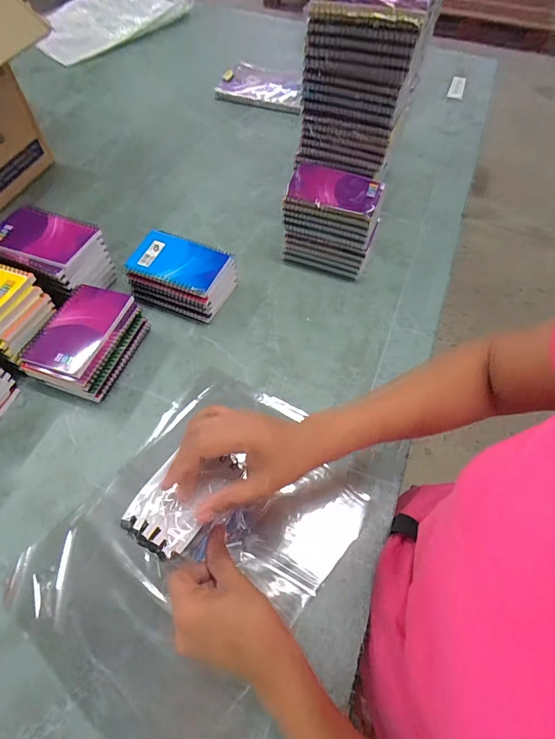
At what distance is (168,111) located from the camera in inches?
37.57

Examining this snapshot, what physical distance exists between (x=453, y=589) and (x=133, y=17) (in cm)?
158.5

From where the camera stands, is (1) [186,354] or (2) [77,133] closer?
(1) [186,354]

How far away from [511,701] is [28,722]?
1.299 ft

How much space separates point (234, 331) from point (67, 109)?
2.725 ft

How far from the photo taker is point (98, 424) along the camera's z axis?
1.565 feet

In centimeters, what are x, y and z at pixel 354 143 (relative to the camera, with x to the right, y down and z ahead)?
(10.9, -31.8, 55.8)

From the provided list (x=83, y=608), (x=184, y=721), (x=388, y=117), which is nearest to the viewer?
(x=184, y=721)

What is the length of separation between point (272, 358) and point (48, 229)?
34.9 centimetres

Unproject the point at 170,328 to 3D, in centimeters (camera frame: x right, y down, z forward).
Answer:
(-15.8, -6.0, 56.8)

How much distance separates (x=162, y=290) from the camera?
1.807 ft

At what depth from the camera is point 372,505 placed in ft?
1.432

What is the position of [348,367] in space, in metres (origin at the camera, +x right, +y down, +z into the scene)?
(0.099, -0.002, 0.534)

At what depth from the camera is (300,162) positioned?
605 millimetres

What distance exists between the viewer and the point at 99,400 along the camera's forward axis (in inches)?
19.41

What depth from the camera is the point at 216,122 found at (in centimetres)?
92.7

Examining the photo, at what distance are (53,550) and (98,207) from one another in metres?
0.611

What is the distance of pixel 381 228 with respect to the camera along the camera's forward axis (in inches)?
26.22

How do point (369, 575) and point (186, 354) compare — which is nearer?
point (369, 575)

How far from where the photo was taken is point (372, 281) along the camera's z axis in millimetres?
626

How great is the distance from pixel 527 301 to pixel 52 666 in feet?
6.569

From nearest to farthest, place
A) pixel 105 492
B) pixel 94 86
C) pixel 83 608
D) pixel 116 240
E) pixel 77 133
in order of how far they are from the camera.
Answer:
1. pixel 83 608
2. pixel 105 492
3. pixel 116 240
4. pixel 77 133
5. pixel 94 86

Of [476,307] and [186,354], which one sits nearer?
[186,354]
